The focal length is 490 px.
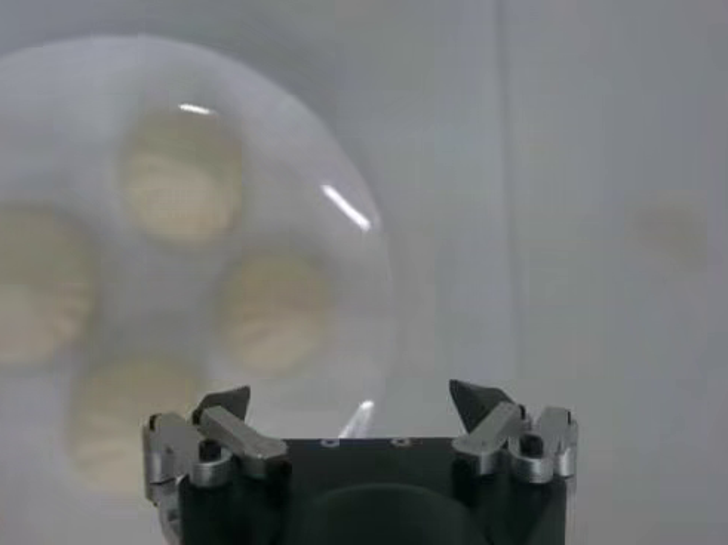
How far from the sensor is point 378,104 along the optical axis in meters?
0.412

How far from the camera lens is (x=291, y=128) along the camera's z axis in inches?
13.28

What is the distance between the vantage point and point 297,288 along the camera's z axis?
35.1 centimetres

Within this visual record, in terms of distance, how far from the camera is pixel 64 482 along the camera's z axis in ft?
0.831

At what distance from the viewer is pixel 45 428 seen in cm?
25.2

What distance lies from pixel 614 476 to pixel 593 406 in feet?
0.193

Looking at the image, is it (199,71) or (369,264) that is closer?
(199,71)

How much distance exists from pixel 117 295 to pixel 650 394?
0.407 metres

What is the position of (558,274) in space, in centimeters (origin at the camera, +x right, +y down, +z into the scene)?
(18.0, 0.2, 46.7)

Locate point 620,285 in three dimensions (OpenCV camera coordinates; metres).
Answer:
(0.214, 0.011, 0.423)

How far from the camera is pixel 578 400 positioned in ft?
1.485

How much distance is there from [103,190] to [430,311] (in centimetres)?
27.3

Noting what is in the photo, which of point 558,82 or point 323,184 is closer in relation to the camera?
point 323,184

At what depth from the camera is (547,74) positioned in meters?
0.473

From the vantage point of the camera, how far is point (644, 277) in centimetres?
40.8

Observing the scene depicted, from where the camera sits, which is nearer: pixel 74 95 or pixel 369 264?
pixel 74 95

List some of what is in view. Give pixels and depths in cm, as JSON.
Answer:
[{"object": "buns", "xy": [276, 313], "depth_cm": 34.1}]
